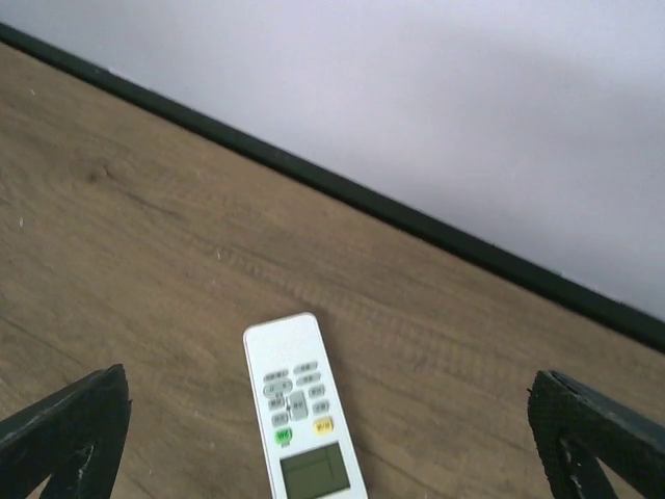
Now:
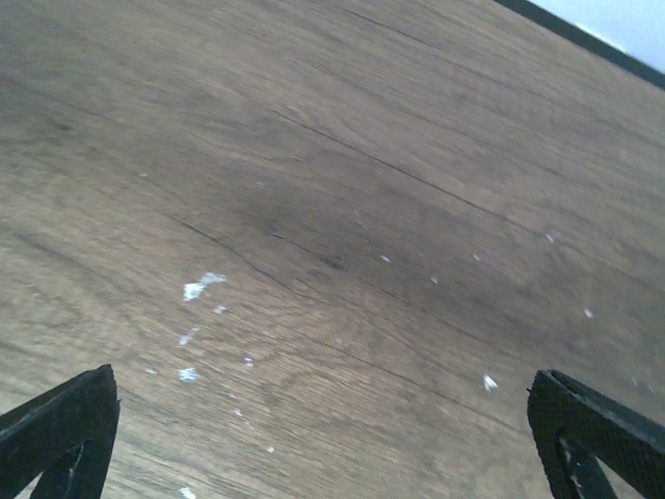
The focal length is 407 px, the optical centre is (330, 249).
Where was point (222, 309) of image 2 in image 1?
out of view
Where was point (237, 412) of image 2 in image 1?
out of view
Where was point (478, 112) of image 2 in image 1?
[437, 377]
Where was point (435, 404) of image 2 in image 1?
out of view
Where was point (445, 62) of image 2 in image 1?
[408, 324]
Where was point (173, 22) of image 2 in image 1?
[176, 291]
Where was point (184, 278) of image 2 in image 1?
out of view
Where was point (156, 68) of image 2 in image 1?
[153, 331]
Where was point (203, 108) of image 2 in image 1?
[180, 369]
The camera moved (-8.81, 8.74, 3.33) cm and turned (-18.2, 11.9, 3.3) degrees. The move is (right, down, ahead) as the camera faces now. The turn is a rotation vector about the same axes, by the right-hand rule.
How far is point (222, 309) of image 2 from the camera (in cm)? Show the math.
In image 1: out of view, so can't triangulate
Depth by eye ≈ 21.8 cm
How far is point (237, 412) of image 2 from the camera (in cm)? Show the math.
In image 1: out of view, so can't triangulate
Depth by eye ≈ 20.8 cm
